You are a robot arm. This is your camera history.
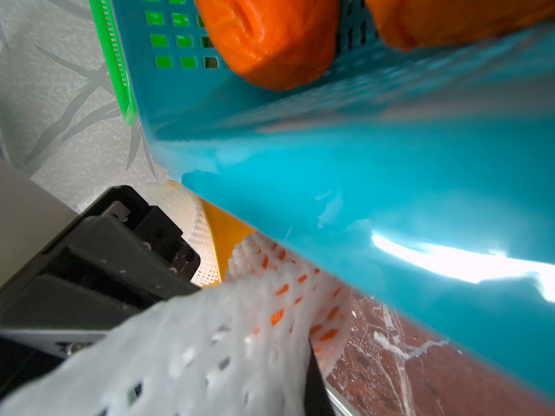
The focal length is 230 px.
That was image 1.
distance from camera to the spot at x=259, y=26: 10.2 cm.
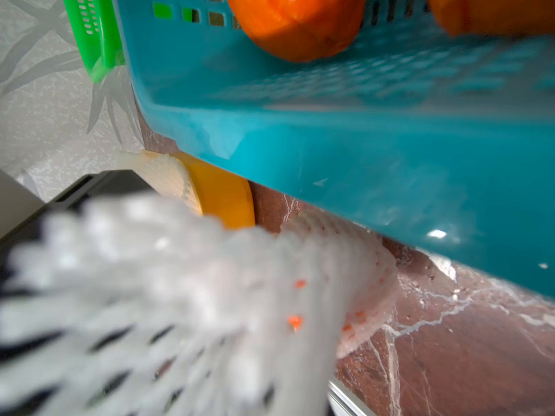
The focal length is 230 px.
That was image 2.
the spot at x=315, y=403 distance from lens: 6.0 cm.
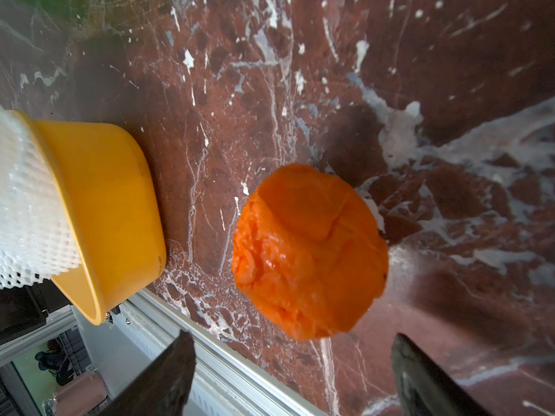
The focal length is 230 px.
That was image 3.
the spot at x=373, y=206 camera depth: 10.5 cm.
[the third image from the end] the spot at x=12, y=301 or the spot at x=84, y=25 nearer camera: The spot at x=12, y=301.
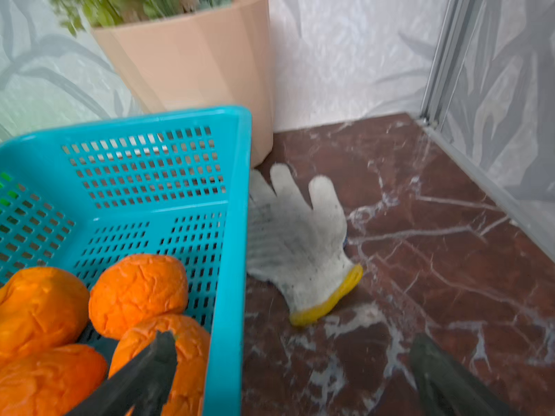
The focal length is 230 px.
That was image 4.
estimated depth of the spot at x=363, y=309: 19.4 cm.
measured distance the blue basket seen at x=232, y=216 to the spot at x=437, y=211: 23.6 cm.
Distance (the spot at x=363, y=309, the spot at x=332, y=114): 36.2 cm.
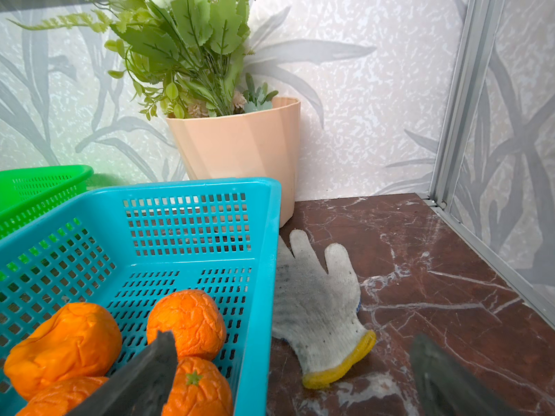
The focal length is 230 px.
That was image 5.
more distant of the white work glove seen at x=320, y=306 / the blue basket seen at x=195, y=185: The blue basket.
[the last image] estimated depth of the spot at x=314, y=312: 24.9 cm.
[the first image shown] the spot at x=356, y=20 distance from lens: 12.3 cm.
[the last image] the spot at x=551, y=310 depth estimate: 25.1 cm.
